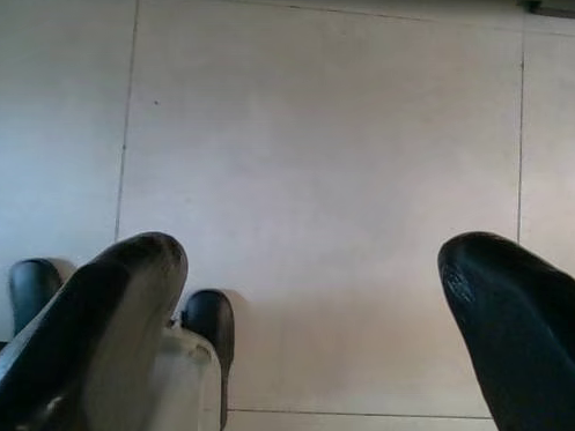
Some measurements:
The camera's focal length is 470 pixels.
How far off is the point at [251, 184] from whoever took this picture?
0.636 m
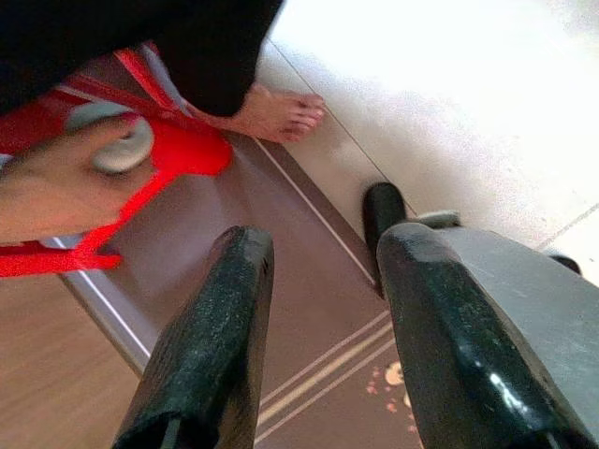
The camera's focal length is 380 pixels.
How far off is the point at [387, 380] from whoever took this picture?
0.628 m
